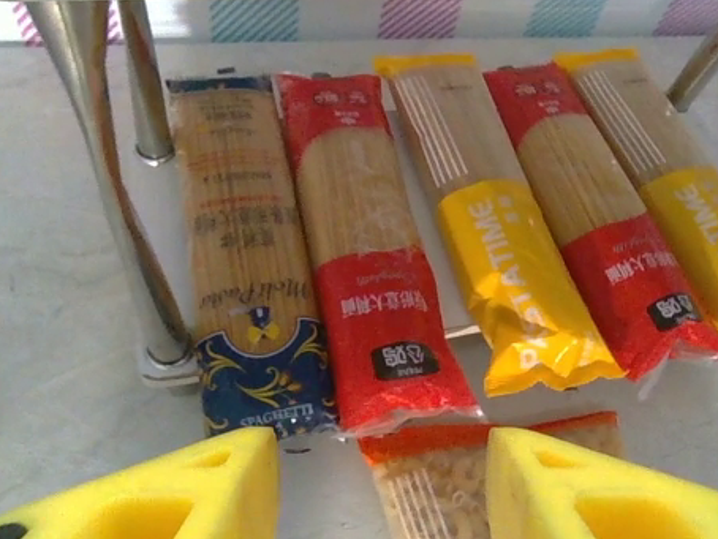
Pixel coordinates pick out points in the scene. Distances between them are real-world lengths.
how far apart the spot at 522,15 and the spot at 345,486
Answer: ~0.527 meters
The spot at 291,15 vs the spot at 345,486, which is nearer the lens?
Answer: the spot at 345,486
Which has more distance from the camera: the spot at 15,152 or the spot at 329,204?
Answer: the spot at 15,152
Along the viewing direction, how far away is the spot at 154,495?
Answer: ~0.072 meters
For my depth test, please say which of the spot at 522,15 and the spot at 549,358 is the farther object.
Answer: the spot at 522,15
